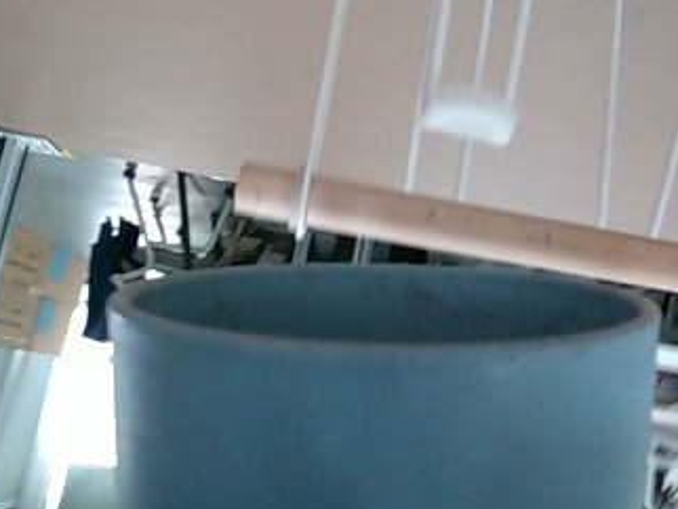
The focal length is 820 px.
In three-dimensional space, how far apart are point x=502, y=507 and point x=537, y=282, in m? Looks like 0.063m.
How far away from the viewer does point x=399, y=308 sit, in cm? I'd estimate 16.0cm.
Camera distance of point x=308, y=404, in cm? The camera is 9.3cm from point x=308, y=404.
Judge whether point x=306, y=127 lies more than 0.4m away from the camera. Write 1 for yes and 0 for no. 1
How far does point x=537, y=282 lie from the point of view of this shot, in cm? Around 15.0cm.
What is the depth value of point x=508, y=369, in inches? Roughly 3.7in from the viewpoint.
